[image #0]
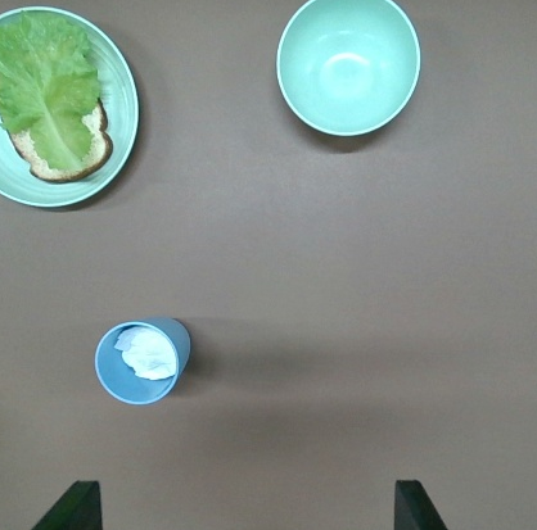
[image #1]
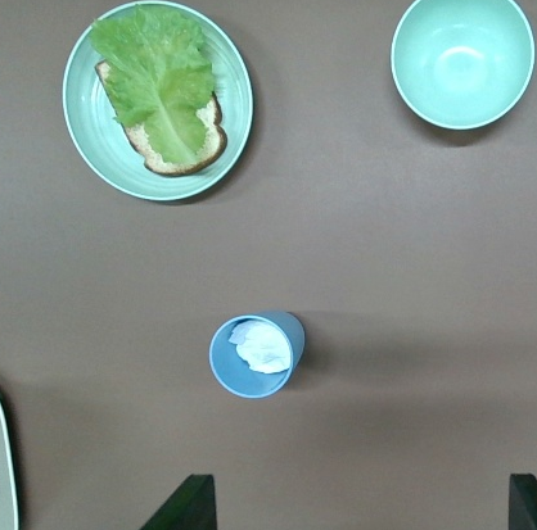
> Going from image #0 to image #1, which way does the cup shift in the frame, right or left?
right
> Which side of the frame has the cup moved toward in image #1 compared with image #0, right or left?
right
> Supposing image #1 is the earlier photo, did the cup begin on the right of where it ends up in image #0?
yes
